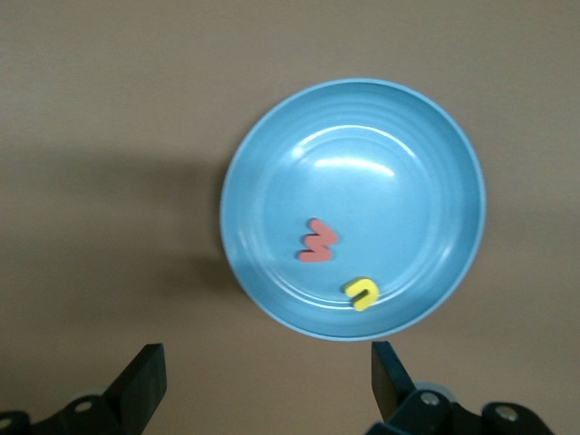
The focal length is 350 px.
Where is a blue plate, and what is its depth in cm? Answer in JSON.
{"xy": [353, 195], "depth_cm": 27.3}
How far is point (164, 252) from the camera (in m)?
0.28
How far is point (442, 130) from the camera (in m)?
0.25
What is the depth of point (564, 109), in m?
0.28
